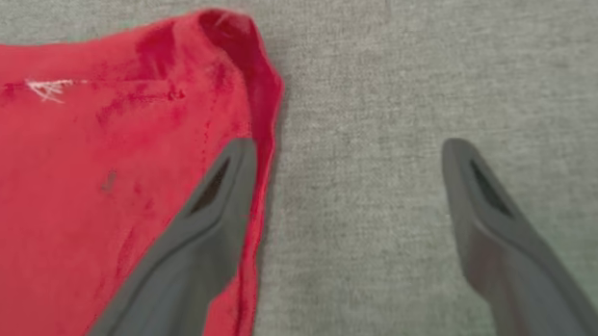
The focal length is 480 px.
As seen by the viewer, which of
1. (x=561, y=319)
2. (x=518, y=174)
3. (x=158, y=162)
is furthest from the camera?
(x=158, y=162)

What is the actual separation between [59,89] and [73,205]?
0.04m

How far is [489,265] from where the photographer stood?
7.7 centimetres

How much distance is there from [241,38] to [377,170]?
0.06m

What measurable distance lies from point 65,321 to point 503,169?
126 mm

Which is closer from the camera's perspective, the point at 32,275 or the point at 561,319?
the point at 561,319

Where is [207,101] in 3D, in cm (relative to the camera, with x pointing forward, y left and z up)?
(14.2, 2.7, 2.0)

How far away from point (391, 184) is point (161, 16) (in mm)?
100

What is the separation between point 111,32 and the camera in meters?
0.17

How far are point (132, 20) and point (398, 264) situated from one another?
0.403ft

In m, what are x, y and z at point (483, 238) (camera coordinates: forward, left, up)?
(0.077, -0.031, -0.012)

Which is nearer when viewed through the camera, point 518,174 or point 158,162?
point 518,174

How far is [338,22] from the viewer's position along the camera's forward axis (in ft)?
0.46

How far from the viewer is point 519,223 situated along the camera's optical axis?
7.8 centimetres

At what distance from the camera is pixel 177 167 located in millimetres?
138

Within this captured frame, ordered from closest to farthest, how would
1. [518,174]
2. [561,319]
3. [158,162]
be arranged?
[561,319]
[518,174]
[158,162]

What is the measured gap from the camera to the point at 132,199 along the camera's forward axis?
140 mm

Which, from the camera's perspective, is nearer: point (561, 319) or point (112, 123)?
point (561, 319)

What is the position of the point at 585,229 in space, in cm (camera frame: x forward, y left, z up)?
(10.6, -6.8, -1.5)

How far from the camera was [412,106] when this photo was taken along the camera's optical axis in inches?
4.96

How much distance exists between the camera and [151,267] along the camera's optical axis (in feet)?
0.25

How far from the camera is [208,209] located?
0.09 m

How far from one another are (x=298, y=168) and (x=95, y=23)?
0.10 metres
